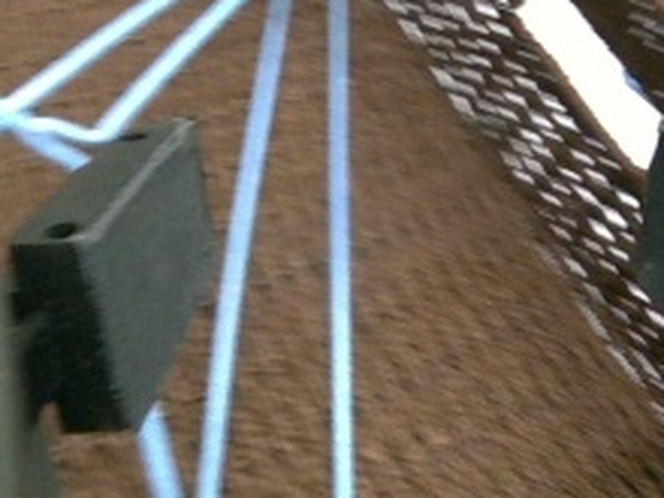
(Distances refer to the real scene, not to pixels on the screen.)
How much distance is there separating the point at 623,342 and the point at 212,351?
0.161 meters

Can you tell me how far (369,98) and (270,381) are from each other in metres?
0.141

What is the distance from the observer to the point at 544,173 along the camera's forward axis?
27.0cm

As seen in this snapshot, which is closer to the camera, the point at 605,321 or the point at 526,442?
the point at 526,442

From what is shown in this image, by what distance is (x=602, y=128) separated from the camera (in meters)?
0.235

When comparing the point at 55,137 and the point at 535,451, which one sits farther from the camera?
the point at 55,137

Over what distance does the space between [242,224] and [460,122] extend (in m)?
0.117

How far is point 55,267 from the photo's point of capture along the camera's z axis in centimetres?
7.6

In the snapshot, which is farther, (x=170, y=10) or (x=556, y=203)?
(x=170, y=10)

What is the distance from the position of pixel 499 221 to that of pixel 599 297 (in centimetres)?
5.2

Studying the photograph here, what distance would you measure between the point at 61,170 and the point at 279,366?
111 mm

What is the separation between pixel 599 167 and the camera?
241 mm

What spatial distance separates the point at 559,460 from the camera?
0.234 metres

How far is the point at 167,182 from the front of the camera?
0.095 m

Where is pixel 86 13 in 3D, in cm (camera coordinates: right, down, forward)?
(-10.8, -10.4, 29.5)

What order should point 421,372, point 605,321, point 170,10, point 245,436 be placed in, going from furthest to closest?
point 170,10
point 605,321
point 421,372
point 245,436

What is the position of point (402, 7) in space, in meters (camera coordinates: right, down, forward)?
(0.036, -0.121, 0.321)

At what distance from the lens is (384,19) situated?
329mm

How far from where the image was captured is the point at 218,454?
21.7cm

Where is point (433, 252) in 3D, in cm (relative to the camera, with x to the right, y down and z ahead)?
(4.2, 0.1, 26.8)

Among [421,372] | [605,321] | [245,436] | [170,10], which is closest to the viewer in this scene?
[245,436]

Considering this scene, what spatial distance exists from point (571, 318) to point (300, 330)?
11.3 cm

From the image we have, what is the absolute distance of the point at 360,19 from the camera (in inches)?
12.80
